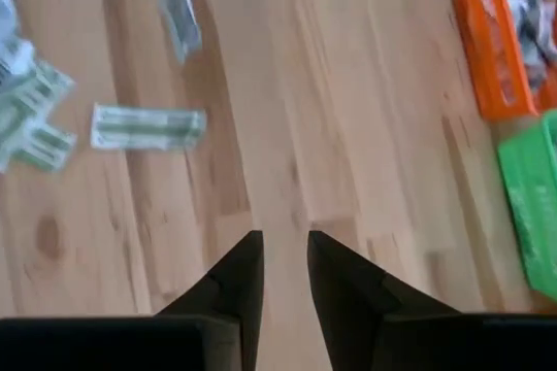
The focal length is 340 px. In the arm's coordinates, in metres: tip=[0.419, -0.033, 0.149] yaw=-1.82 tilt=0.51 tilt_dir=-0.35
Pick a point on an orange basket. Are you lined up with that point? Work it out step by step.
Orange basket: pixel (506, 101)
Where the gripper would land: (260, 237)
Error right in the image ≈ 0.190 m
Error up in the image ≈ 0.106 m
Image right, in the arm's axes = (cos(yaw), sin(yaw)) = (cos(-1.82), sin(-1.82)) = (-0.247, -0.969)
Image up, in the arm's axes = (-sin(yaw), cos(yaw)) = (0.969, -0.247)
Move = error right × image right + error up × image up = 0.190 × (-0.247, -0.969) + 0.106 × (0.969, -0.247) = (0.056, -0.210) m
Target = tip + move = (0.419, -0.033) + (0.056, -0.210) = (0.475, -0.243) m
Distance to move = √(0.056² + (-0.210)²) = 0.217 m
Lined up (within 0.02 m)? 0.217 ≥ 0.02, so no
